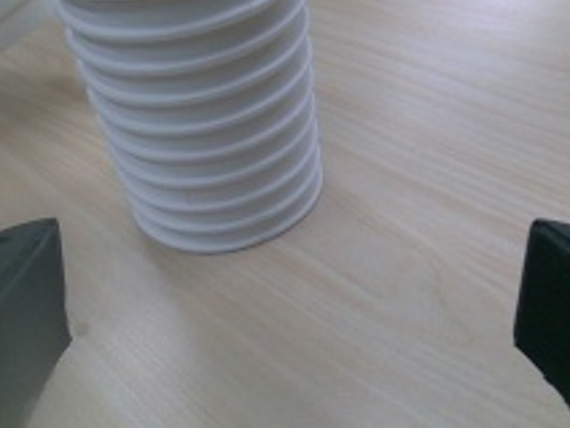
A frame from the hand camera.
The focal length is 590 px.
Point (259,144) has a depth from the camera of 205 mm.
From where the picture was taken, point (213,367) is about 195 mm away.
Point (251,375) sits 192 mm from the camera.
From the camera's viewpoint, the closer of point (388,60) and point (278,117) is point (278,117).
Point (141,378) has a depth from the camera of 195 mm.
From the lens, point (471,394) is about 181 mm away.
